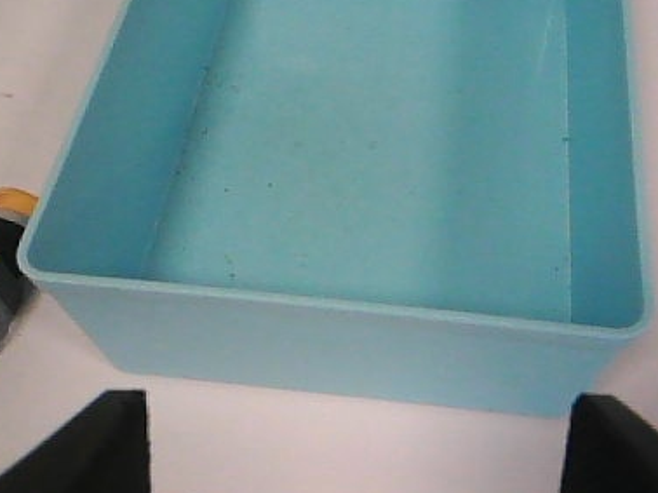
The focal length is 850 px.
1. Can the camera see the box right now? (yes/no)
yes
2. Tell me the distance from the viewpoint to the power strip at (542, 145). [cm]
power strip not found
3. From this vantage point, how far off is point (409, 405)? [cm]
approximately 40.0 cm
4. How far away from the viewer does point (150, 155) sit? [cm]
approximately 44.2 cm
